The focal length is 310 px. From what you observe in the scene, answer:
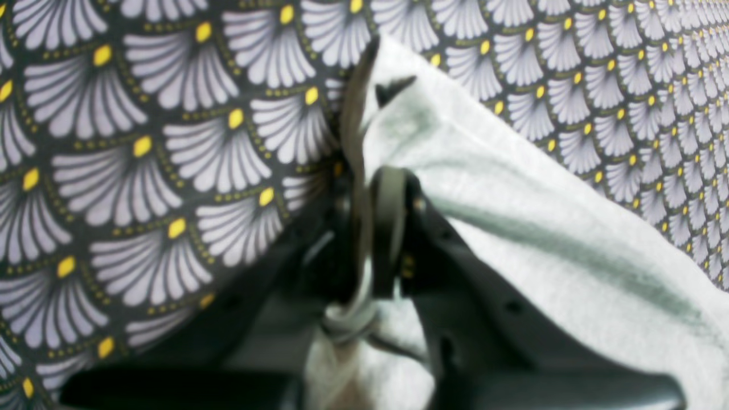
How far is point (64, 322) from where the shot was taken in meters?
0.089

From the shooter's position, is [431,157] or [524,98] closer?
[431,157]

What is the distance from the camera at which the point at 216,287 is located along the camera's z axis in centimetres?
10.4

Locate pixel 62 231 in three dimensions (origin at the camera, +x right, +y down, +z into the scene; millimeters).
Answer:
(-89, 7, 88)

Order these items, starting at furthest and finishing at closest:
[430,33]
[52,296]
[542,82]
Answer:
[542,82] > [430,33] > [52,296]

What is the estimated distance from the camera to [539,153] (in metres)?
0.145

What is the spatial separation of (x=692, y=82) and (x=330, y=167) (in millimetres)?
246

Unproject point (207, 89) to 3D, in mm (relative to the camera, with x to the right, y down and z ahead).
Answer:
(-52, -38, 99)

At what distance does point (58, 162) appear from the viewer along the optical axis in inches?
3.41

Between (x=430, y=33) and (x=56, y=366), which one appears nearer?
(x=56, y=366)

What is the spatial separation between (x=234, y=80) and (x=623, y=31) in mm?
203

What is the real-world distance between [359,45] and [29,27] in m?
0.097

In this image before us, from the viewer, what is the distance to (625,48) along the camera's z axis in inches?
6.67

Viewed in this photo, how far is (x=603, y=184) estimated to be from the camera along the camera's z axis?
0.171m

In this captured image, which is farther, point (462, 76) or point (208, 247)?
point (462, 76)

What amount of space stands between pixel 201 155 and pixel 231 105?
19mm

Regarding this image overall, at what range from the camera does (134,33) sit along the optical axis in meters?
0.091

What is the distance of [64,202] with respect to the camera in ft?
0.288

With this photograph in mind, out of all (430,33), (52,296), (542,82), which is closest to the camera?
(52,296)

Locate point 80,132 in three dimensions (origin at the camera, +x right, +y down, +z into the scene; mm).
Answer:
(-83, -22, 88)

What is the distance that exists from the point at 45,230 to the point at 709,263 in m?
0.365

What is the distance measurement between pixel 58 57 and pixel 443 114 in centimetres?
12.1

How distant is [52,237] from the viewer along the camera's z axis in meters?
0.087
